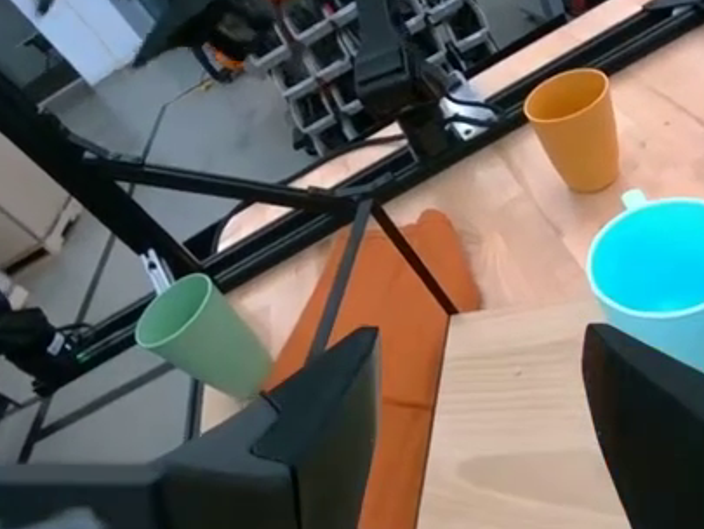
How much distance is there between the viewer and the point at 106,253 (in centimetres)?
373.2

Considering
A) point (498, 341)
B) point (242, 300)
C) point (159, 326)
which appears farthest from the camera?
point (242, 300)

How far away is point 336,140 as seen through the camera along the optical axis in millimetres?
2438

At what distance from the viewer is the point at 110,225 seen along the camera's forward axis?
702mm

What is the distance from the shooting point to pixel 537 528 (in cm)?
31.6

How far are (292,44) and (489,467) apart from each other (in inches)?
82.78

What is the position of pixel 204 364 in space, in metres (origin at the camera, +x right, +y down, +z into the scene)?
(-0.137, 0.094, 0.554)

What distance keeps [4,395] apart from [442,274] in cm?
309.6

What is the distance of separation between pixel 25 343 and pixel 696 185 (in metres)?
0.82

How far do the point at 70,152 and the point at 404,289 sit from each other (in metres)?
0.39

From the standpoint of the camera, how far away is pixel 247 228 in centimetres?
85.4

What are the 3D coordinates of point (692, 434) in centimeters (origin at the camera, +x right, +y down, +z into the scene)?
(4.2, 2.1, 6.4)

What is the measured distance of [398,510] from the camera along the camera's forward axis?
420mm

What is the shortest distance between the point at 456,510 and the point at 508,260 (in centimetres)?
25.7

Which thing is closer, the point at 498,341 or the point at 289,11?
the point at 498,341

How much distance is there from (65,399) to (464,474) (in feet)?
9.18

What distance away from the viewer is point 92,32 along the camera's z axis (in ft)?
16.36

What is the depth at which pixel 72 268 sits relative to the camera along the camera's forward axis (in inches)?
151.93

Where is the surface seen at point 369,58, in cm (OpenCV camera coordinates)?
(2.1, -23.0, 62.5)

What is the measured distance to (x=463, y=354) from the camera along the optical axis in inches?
16.97

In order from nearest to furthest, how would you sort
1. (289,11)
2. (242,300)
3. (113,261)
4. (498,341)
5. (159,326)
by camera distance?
1. (498,341)
2. (159,326)
3. (242,300)
4. (289,11)
5. (113,261)

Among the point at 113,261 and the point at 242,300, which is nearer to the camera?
the point at 242,300

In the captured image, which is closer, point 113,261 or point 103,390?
point 103,390
